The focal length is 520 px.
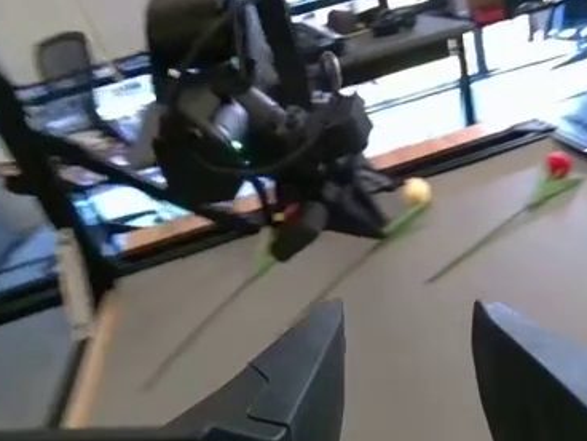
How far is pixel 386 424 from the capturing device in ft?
1.408

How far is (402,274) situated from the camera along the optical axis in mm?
610

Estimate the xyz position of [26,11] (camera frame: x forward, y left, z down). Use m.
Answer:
(3.102, 1.442, -1.139)

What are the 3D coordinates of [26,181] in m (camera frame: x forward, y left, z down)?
(0.722, 0.337, -0.049)

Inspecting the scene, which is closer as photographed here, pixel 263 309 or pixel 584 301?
pixel 584 301

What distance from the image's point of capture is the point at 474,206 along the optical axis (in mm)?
694

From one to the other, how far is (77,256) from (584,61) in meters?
3.793

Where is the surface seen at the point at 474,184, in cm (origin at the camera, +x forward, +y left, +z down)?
(74.9, -27.2, -5.4)

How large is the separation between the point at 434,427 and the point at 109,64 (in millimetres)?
3269

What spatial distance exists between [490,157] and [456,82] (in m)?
2.326

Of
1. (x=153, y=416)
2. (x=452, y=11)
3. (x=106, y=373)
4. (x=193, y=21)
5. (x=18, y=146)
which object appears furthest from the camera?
(x=452, y=11)

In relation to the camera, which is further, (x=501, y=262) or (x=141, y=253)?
(x=141, y=253)

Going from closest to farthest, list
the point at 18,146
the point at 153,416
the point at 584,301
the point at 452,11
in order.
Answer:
the point at 584,301 → the point at 153,416 → the point at 18,146 → the point at 452,11

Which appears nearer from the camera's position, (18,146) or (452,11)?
(18,146)

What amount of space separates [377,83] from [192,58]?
811mm

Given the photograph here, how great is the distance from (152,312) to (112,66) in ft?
9.503

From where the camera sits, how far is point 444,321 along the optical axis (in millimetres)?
515

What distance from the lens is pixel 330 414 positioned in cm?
8.2

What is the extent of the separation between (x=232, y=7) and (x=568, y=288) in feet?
1.351

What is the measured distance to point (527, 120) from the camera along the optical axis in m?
0.867

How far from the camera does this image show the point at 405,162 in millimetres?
862

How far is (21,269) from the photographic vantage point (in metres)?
3.264

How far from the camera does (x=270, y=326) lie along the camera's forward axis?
1.961ft
